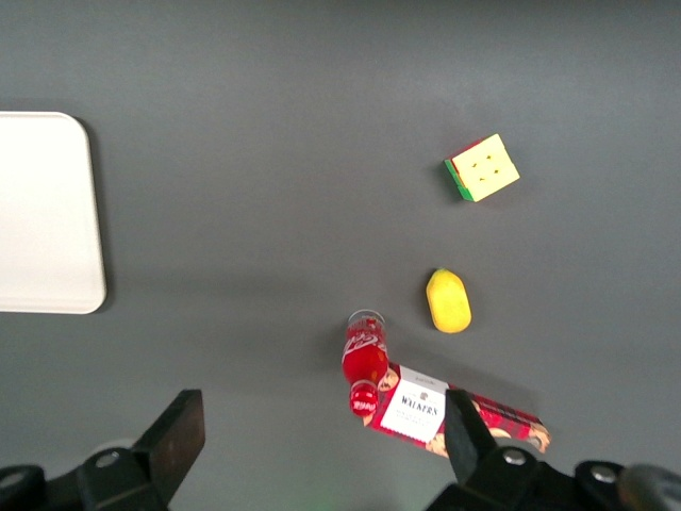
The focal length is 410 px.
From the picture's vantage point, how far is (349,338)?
1.594 ft

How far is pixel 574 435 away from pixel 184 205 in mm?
631

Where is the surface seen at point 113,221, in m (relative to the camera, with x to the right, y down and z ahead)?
(-0.310, -0.046, 0.544)

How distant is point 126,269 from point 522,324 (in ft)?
1.787

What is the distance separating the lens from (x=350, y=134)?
509mm

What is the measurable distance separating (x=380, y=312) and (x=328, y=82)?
0.301m

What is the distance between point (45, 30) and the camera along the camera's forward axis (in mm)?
498

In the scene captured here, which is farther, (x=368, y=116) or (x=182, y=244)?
(x=182, y=244)

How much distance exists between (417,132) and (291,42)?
0.614 ft

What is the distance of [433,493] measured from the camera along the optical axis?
0.613 m

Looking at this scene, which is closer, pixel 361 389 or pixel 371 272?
pixel 361 389

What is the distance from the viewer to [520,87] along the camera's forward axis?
49.0 cm

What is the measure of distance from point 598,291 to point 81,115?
708mm

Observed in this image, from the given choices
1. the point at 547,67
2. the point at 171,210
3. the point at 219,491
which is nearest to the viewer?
the point at 547,67

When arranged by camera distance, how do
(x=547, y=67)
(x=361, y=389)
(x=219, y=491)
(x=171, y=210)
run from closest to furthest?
(x=361, y=389) → (x=547, y=67) → (x=171, y=210) → (x=219, y=491)

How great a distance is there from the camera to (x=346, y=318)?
560 mm

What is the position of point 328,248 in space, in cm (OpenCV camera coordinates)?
(-2.3, -1.0, 54.0)

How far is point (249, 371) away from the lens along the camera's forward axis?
1.909 feet

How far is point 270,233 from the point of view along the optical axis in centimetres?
53.9

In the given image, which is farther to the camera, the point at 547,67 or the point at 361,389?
the point at 547,67

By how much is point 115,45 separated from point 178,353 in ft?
1.343

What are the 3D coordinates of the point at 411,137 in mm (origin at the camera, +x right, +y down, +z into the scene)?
(81, -146, 507)

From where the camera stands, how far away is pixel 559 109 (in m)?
0.493
